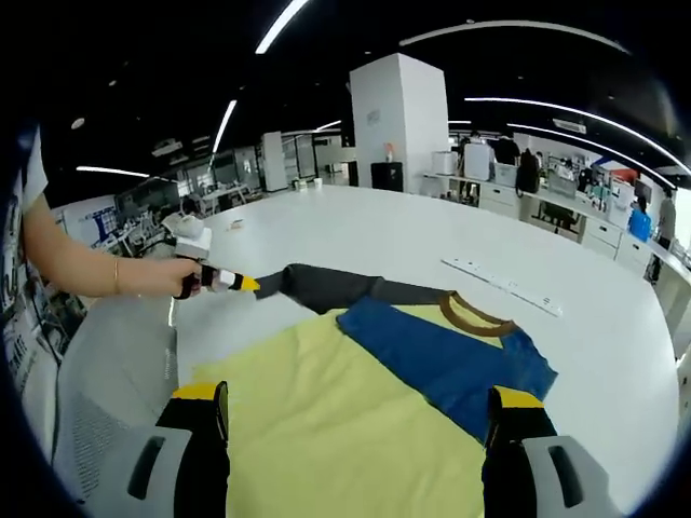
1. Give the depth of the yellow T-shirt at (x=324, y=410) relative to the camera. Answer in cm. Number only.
22.3
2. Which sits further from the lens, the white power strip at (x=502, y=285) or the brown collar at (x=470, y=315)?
white power strip
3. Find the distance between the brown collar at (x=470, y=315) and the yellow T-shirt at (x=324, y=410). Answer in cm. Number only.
26.0
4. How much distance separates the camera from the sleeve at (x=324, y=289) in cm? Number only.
43.2
